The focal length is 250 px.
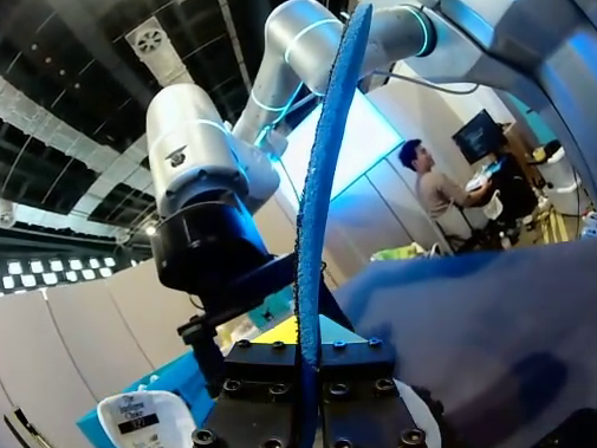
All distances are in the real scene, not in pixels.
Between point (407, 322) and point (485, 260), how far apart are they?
0.164 metres

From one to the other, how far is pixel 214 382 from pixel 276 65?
1.558 ft

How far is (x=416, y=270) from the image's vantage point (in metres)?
0.539

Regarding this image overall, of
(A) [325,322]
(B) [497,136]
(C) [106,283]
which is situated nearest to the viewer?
(A) [325,322]

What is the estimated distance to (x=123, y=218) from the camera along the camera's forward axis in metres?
5.363

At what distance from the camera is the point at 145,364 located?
5.912 ft

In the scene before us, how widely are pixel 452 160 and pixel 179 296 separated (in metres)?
3.219

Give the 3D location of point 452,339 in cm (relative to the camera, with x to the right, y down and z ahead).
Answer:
(17.5, 13.5, 22.6)

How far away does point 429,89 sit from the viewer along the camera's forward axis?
2292mm

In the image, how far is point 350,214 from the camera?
83.89 inches

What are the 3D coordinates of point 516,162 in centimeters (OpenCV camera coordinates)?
(197.0, -55.8, 158.0)

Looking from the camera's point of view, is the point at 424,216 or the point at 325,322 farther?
the point at 424,216

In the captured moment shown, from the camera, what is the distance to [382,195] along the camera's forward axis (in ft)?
6.748

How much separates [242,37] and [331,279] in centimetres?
473.0

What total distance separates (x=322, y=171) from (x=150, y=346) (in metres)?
2.690

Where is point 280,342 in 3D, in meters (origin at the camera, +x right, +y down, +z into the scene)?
(-0.007, 0.043, 0.084)

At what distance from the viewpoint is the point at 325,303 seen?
0.179 m

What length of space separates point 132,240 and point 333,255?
6.381 m

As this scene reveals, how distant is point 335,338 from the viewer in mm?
87

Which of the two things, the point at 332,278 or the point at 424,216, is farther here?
the point at 332,278

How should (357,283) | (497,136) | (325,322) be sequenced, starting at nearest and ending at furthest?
(325,322) < (357,283) < (497,136)

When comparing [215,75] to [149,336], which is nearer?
[149,336]

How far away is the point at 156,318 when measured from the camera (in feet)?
7.067
